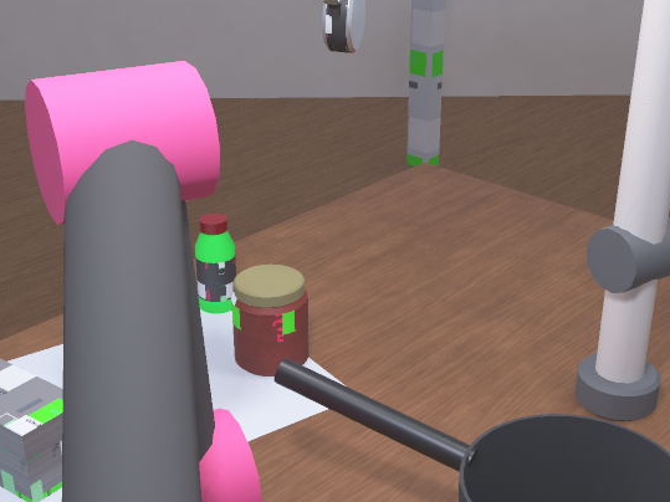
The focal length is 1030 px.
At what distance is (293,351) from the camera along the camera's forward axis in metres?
1.036

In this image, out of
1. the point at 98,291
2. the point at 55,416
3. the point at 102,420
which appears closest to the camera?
the point at 102,420

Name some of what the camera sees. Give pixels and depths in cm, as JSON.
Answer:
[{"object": "bottle", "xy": [215, 264], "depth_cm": 113.8}, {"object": "can", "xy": [348, 21], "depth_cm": 121.3}, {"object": "pot", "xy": [542, 487], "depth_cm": 84.3}]

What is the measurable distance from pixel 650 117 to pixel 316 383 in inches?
14.00

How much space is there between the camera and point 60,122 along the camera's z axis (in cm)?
61.5

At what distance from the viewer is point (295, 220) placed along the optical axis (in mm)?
1398

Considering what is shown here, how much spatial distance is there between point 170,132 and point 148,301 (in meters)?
0.123

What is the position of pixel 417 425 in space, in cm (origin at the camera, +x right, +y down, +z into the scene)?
(6.3, 13.5, 79.2)

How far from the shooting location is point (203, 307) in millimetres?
1168

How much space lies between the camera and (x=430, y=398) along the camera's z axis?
1009 millimetres

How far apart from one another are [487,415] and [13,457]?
42.8 centimetres

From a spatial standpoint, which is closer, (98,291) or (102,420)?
(102,420)

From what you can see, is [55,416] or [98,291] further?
[55,416]

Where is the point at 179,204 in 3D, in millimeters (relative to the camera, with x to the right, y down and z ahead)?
(-96, -29, 641)

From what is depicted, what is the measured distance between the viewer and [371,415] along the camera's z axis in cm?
80.1

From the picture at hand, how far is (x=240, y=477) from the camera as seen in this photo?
0.719 m

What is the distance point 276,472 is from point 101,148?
1.283ft

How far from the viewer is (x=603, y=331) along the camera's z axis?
96.2 centimetres
